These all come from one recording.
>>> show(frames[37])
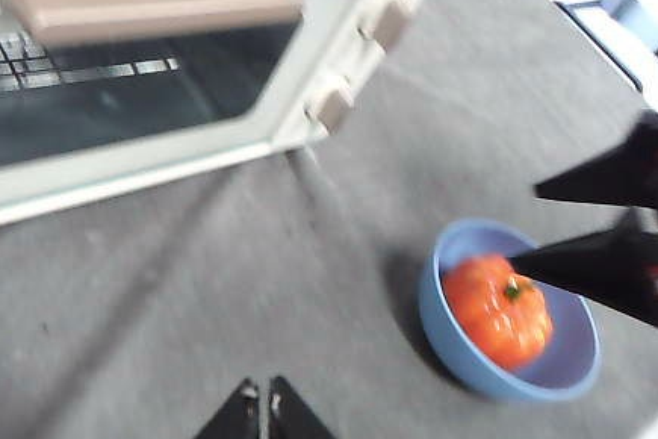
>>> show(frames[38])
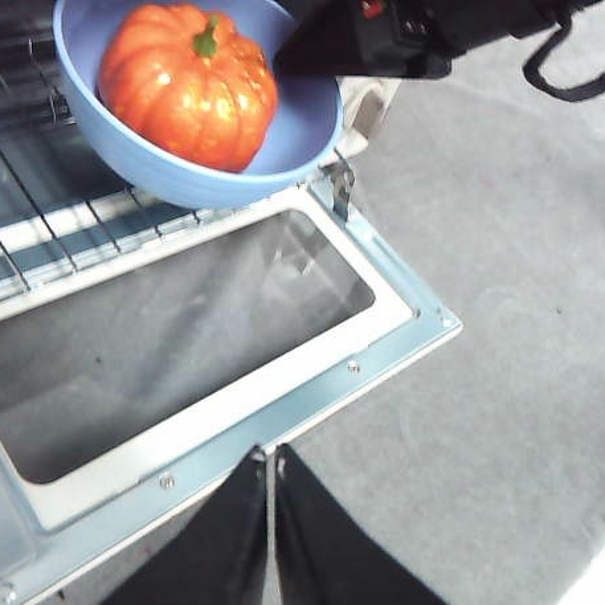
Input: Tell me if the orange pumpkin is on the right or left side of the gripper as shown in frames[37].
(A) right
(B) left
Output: (A) right
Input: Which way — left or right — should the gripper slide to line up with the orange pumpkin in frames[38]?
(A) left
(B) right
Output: (A) left
